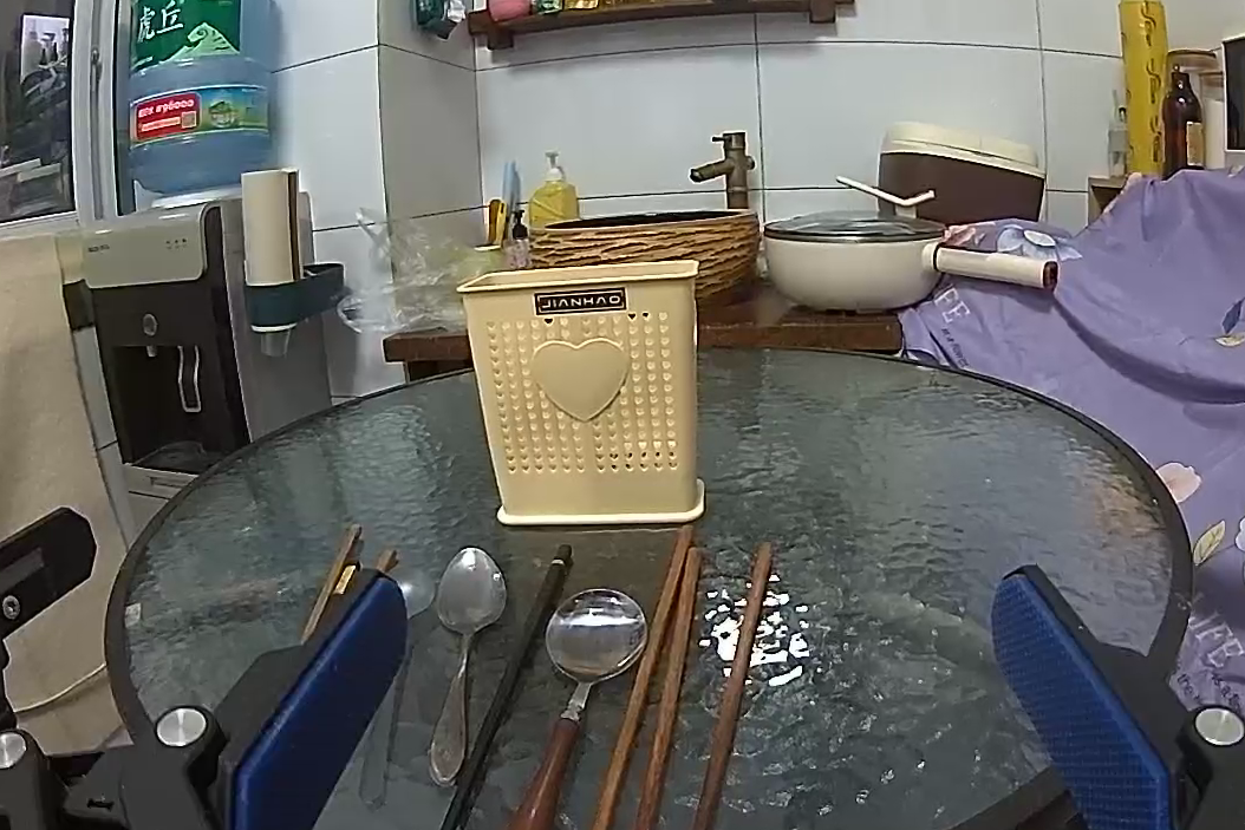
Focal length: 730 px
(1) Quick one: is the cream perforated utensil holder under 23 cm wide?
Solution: yes
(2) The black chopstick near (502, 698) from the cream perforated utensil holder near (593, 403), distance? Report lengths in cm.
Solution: Just about 19.4 cm.
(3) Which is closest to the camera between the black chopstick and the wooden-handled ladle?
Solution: The wooden-handled ladle is the nearer one.
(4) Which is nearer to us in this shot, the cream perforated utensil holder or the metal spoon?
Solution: Looks like the metal spoon.
